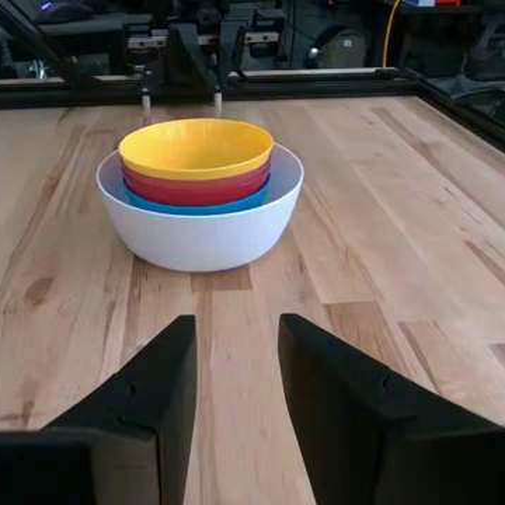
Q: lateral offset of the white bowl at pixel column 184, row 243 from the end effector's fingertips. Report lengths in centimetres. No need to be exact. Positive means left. 2
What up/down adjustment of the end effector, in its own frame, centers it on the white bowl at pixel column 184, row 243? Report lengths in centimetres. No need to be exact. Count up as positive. -5
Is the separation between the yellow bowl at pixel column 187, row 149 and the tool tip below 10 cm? No
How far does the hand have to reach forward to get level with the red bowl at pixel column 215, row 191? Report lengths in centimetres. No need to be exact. 21
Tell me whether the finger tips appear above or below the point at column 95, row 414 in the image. Above
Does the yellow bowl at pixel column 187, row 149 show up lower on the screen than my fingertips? No
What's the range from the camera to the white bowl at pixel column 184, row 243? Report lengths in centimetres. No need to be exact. 31
